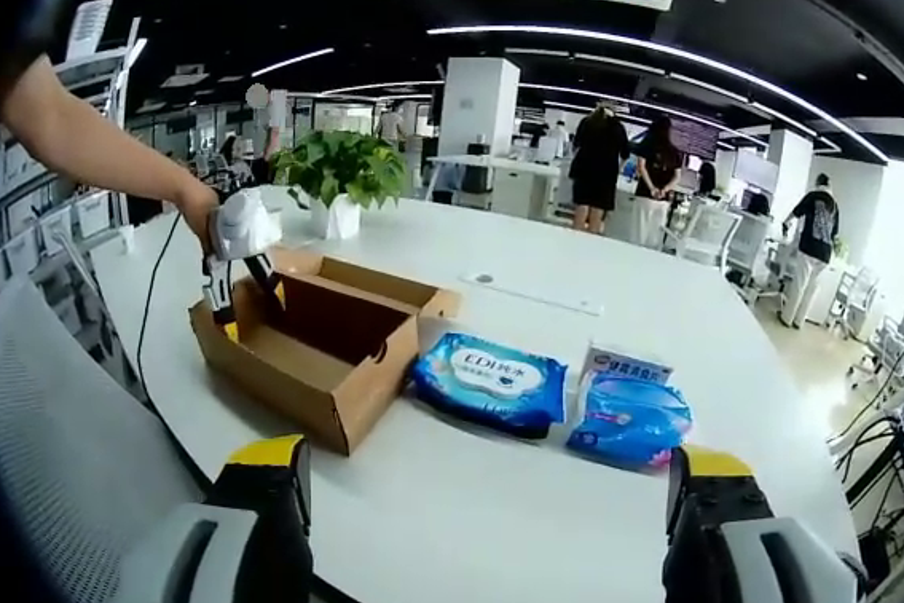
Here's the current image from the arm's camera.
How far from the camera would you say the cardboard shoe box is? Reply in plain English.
Roughly 0.411 m.
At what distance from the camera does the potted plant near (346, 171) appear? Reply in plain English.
Roughly 0.756 m from the viewpoint.
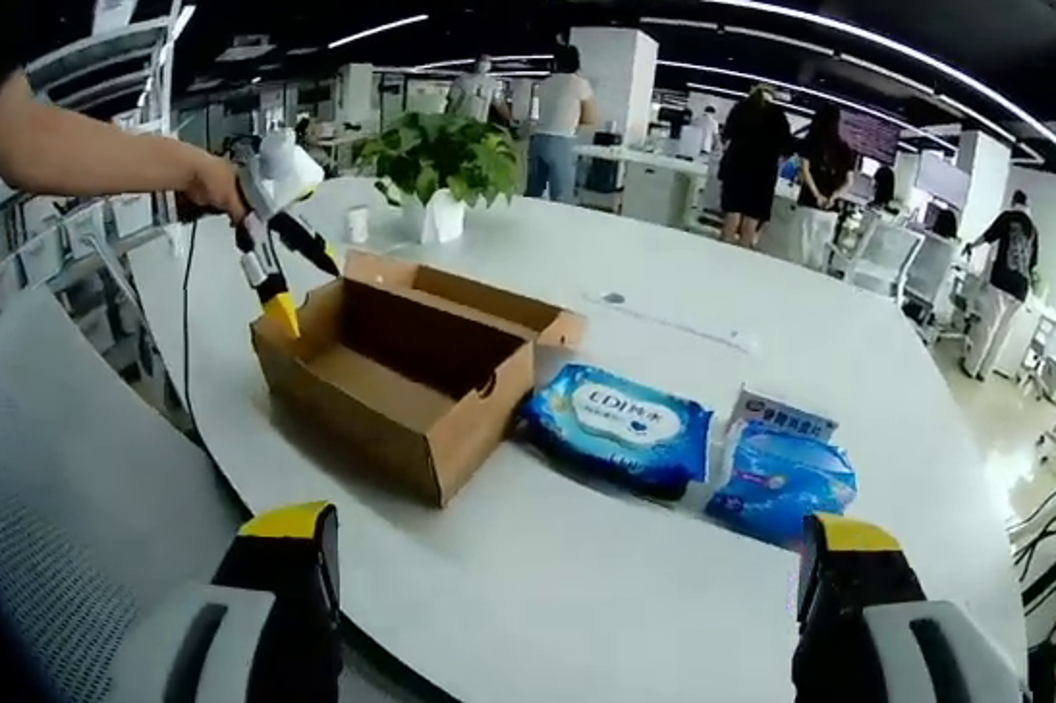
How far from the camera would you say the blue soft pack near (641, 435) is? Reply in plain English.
Roughly 0.359 m.
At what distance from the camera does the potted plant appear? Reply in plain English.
Roughly 0.765 m from the viewpoint.
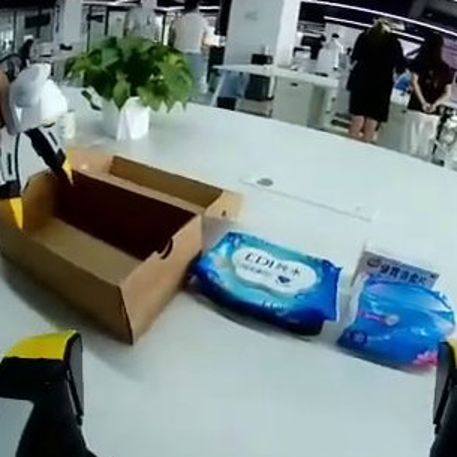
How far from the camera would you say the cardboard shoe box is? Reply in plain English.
Roughly 0.444 m.
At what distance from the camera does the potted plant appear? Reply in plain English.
Roughly 0.759 m from the viewpoint.
